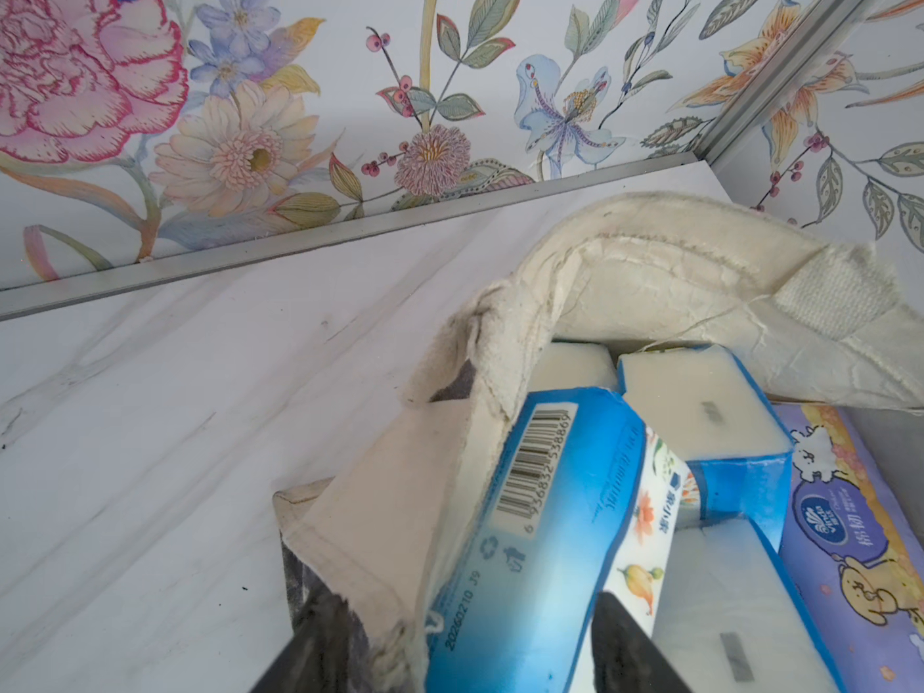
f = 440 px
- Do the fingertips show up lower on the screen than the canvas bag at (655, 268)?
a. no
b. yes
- b
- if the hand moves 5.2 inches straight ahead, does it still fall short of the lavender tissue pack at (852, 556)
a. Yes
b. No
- b
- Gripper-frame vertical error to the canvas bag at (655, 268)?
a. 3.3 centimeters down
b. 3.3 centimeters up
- b
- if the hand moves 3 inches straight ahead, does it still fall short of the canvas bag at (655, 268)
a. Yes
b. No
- a
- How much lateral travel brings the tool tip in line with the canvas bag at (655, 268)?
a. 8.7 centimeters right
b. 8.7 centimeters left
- a
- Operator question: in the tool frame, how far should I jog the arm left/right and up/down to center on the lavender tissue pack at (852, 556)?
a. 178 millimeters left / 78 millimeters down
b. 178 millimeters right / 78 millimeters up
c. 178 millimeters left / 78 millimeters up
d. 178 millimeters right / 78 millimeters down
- d
